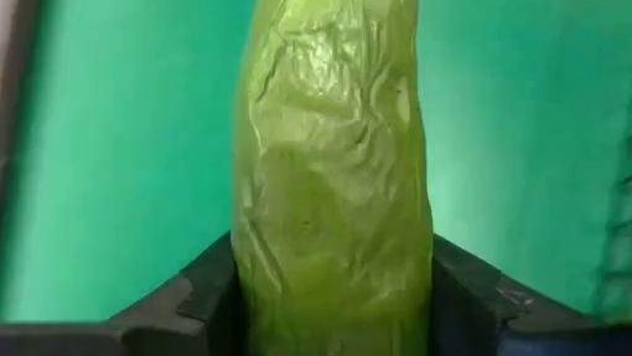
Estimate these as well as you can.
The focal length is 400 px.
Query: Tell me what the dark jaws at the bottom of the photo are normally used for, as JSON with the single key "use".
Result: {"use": "gripping and holding objects"}
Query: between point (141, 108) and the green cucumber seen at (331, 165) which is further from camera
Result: point (141, 108)
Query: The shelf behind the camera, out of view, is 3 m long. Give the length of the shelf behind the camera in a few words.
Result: 3 m long
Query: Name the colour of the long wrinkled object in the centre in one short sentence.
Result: The object is green.
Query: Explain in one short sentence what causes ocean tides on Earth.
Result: Tides are caused mainly by the gravitational pull of the Moon, with help from the Sun.
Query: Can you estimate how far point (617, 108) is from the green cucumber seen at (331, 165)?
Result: 276 millimetres
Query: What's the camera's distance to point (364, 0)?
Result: 77 millimetres
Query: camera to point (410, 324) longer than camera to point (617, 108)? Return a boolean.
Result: false
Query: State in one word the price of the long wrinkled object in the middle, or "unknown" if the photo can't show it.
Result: Unknown
